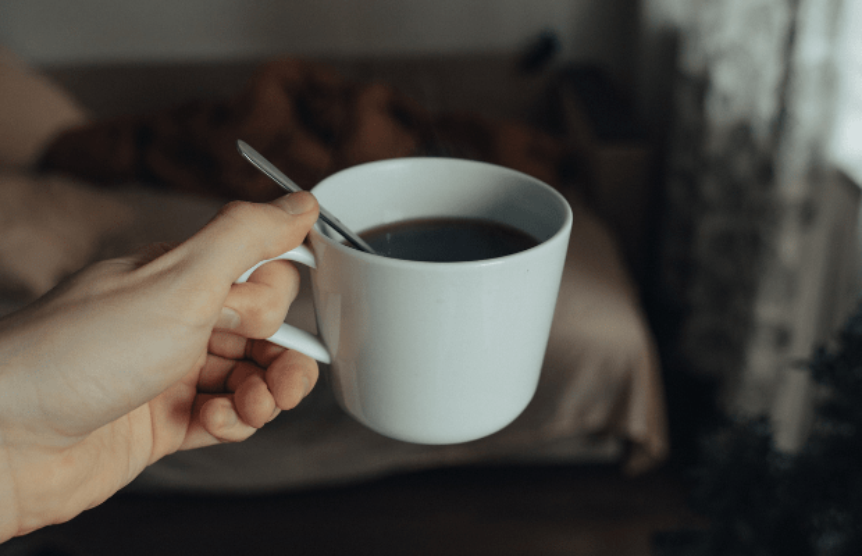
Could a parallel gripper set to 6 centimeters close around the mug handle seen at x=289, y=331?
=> Yes
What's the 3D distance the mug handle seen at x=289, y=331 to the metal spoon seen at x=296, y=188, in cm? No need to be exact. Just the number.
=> 5
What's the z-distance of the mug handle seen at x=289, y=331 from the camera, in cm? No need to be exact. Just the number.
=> 29
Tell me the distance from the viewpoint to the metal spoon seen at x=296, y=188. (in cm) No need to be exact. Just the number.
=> 27
